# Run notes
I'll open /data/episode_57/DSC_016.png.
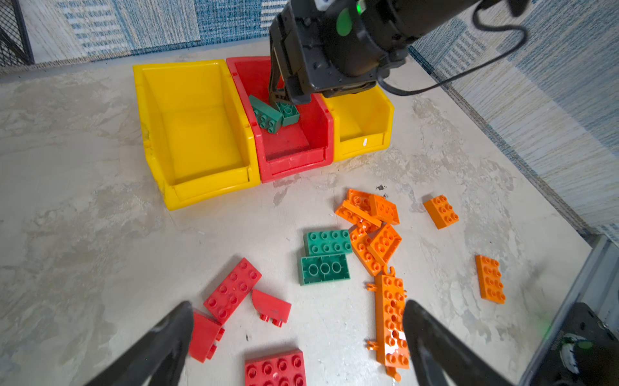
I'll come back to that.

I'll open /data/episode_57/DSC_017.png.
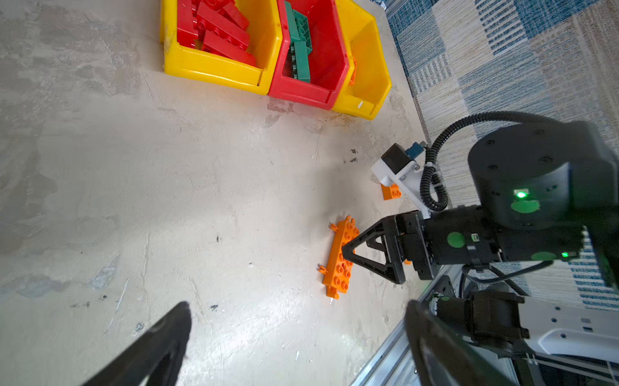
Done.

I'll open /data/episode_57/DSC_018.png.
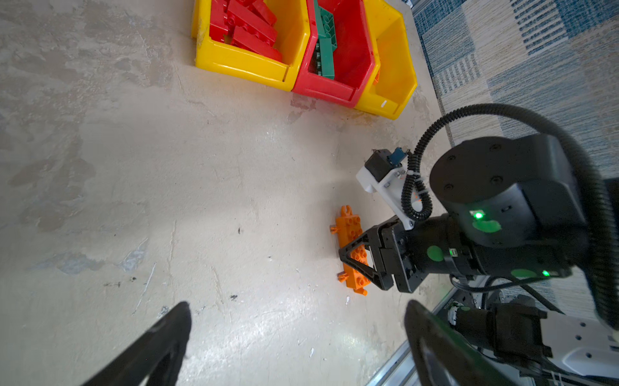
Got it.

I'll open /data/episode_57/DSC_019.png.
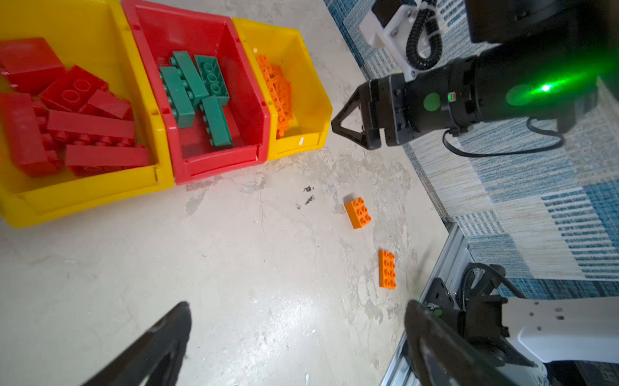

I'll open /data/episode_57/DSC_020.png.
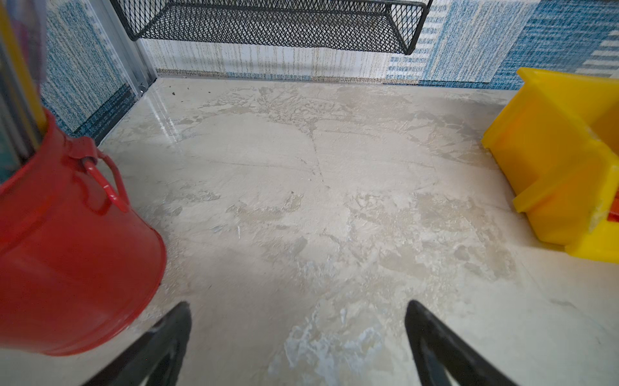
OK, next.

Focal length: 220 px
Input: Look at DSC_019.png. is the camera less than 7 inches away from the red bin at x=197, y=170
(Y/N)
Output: N
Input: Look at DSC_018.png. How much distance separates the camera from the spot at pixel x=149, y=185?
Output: About 8.3 inches
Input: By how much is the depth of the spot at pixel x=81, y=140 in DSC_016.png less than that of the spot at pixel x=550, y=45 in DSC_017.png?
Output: 6.7 inches
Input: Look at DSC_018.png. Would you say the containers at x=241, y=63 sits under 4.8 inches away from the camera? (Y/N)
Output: N
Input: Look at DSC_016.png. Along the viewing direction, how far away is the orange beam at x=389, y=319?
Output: About 10.8 inches
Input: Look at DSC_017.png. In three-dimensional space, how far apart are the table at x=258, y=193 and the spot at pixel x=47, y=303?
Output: About 7.8 inches
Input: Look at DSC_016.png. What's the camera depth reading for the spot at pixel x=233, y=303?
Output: About 9.7 inches
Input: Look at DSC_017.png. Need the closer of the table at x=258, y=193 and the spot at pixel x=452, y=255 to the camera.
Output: The spot at pixel x=452, y=255
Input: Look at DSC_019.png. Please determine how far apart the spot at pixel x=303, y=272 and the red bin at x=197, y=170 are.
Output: About 8.0 inches
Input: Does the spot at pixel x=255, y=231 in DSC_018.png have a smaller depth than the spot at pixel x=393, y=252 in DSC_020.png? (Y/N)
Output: N
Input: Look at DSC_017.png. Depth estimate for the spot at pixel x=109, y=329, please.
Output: About 7.1 inches
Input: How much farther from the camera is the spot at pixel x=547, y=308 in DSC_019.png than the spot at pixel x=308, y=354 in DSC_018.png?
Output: 1.6 inches
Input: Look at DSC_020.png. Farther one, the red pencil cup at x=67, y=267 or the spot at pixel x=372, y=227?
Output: The spot at pixel x=372, y=227
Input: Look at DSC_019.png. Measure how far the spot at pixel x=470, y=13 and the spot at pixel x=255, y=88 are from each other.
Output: About 8.5 inches
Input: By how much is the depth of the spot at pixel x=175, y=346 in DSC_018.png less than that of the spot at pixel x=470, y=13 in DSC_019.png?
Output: 3.0 inches
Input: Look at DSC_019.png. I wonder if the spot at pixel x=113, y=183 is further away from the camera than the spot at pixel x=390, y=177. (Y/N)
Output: N
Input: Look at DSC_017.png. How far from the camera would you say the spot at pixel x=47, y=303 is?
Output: About 6.5 inches
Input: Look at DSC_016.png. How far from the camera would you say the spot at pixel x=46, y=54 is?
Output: About 13.9 inches
